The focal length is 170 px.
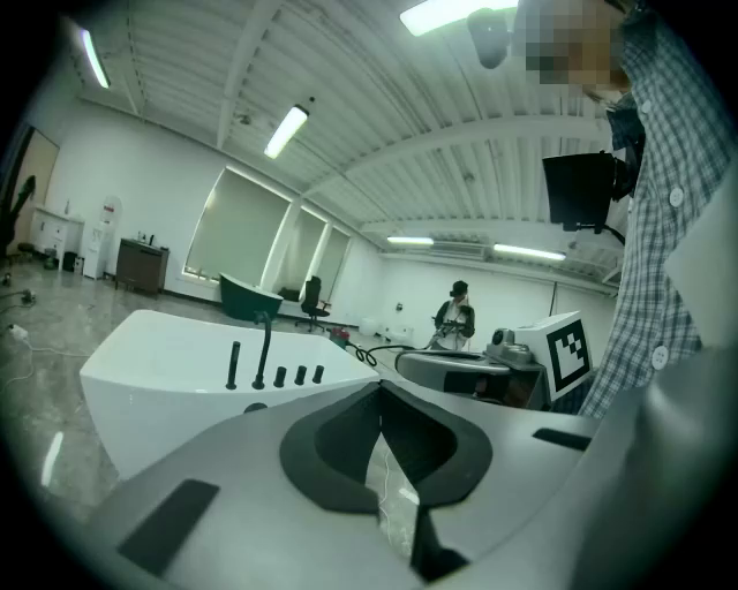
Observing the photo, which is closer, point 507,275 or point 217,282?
point 217,282

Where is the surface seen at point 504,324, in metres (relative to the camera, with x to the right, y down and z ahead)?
(2.927, 0.695, 3.365)

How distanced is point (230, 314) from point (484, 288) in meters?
5.381

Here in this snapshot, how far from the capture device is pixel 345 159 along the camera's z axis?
2281 mm

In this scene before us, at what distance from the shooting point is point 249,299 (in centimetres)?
266.5

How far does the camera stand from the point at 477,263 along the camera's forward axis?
3.634 m

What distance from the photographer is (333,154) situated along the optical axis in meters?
2.211

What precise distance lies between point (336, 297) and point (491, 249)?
4123 millimetres

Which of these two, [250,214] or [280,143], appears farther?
[250,214]

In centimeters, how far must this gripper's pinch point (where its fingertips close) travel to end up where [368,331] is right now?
500.9

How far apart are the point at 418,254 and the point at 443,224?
1749 millimetres

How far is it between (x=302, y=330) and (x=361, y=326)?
6.420ft

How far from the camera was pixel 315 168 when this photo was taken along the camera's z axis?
8.694 feet

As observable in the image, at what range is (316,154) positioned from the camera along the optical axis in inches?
83.09

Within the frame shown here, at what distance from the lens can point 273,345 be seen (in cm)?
126.2

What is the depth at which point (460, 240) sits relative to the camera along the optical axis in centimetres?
360.7

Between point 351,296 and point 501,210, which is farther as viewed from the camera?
point 351,296

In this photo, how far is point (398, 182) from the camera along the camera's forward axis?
249.7cm

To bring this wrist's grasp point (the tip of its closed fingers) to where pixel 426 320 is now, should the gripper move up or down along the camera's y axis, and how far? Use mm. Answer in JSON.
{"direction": "down", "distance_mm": 684}

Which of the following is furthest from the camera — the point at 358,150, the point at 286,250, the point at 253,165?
the point at 286,250

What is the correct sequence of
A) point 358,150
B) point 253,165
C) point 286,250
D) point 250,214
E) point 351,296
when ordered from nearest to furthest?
1. point 358,150
2. point 253,165
3. point 250,214
4. point 286,250
5. point 351,296

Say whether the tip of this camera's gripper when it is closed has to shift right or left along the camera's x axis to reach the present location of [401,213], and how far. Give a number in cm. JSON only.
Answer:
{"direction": "right", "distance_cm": 57.5}

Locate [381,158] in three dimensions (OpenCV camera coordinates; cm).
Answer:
(9.0, -171.8, 189.1)

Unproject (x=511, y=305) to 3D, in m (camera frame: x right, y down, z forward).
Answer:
(3.093, 0.281, 3.343)

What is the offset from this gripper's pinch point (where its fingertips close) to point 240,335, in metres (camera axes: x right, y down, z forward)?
(-0.974, 0.254, 0.957)

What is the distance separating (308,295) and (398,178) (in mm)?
2991

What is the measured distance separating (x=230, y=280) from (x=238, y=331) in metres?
2.004
